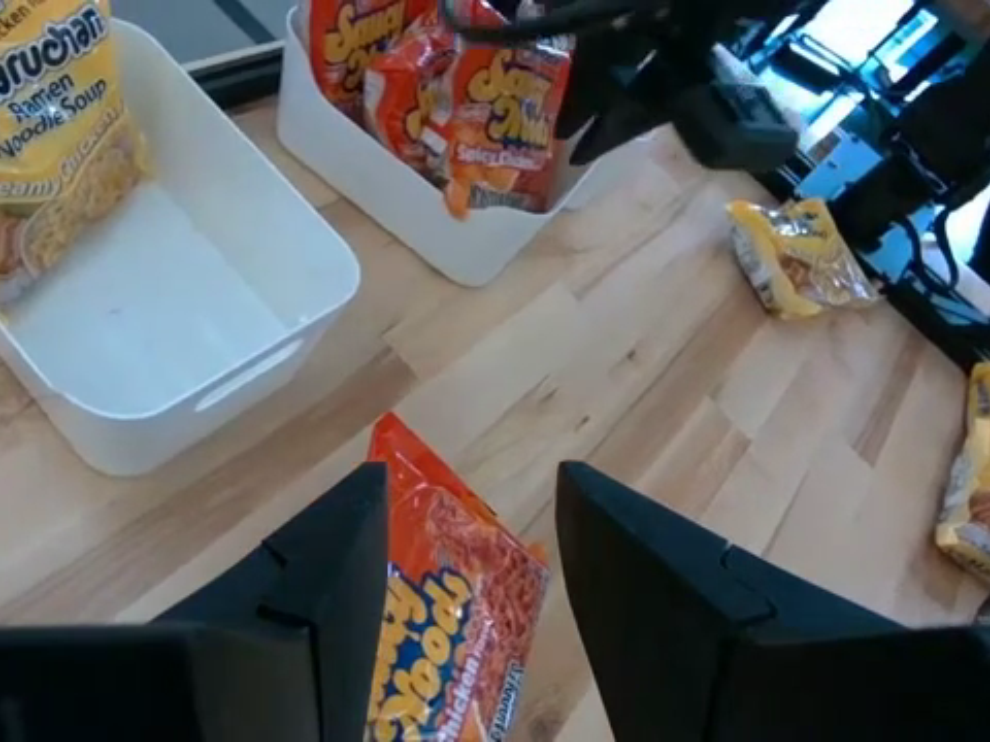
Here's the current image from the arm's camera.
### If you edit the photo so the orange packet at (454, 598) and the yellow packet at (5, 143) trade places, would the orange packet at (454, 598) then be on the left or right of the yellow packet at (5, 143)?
left

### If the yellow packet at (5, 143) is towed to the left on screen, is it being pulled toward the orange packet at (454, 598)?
no

